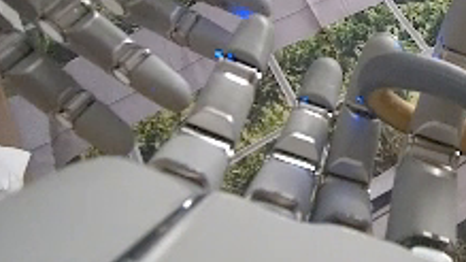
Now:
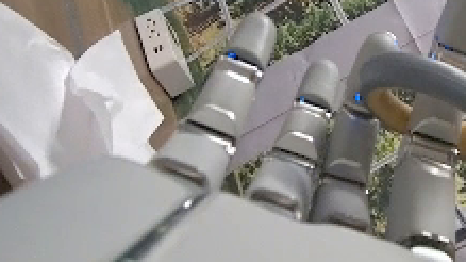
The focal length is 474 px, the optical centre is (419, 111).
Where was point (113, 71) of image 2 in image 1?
out of view
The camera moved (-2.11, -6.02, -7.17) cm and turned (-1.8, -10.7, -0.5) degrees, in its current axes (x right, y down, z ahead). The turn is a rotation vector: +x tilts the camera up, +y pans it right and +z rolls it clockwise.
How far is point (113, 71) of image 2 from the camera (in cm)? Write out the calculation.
Match in image 1: out of view, so can't triangulate
Depth ~ 54.2 cm
